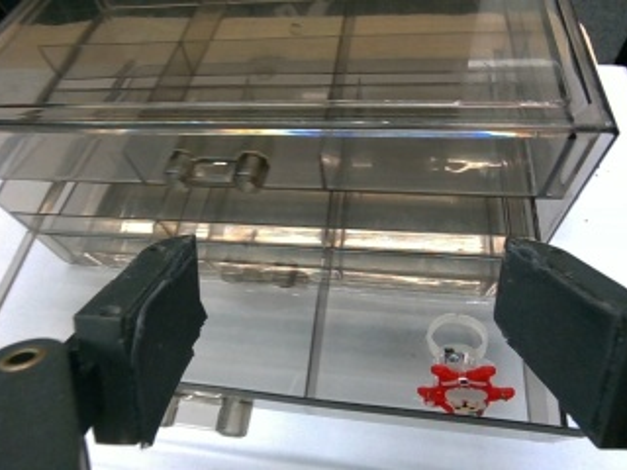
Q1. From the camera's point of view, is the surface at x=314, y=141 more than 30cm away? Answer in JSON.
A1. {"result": false}

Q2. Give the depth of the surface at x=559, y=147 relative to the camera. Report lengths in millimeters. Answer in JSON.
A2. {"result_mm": 121}

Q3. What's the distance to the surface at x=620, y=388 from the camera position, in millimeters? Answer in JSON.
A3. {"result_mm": 68}

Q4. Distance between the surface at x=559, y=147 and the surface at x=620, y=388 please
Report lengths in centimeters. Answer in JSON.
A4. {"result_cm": 7.5}

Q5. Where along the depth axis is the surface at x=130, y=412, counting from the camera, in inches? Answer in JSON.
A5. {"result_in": 2.8}

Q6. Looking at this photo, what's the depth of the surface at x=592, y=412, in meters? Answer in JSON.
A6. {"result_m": 0.072}

